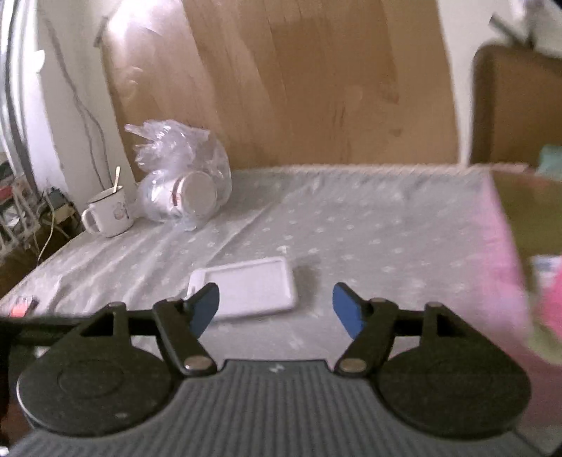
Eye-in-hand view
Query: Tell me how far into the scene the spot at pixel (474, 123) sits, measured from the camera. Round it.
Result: 30 centimeters
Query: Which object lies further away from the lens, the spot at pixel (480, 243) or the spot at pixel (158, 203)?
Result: the spot at pixel (158, 203)
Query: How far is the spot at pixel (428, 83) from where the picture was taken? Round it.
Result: 30 centimeters
